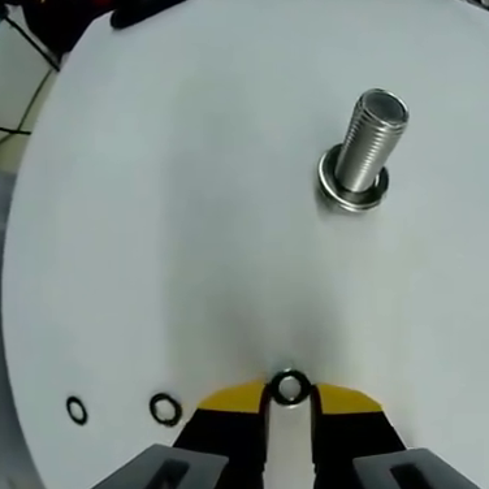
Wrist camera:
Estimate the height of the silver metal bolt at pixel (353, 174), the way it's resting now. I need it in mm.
approximately 66mm
